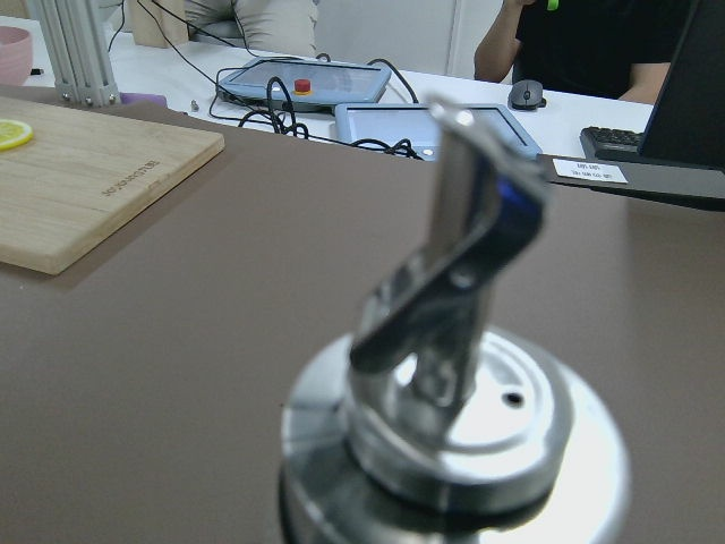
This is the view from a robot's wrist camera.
Need the closer of the spot at [642, 434] and the spot at [560, 206] to the camera. Answer in a sentence.
Comparing the spot at [642, 434] and the spot at [560, 206], the smaller distance from the camera belongs to the spot at [642, 434].
Need the closer of the spot at [227, 498] and the spot at [534, 117] to the camera. Answer in a sentence.
Comparing the spot at [227, 498] and the spot at [534, 117], the smaller distance from the camera belongs to the spot at [227, 498].
Need the closer of the spot at [622, 39] and the spot at [44, 501] to the camera. Answer in a sentence.
Comparing the spot at [622, 39] and the spot at [44, 501], the smaller distance from the camera belongs to the spot at [44, 501].
distance camera the spot at [41, 312]
Use inches. Answer in a sentence.
The camera is separated from the spot at [41, 312] by 13.1 inches.
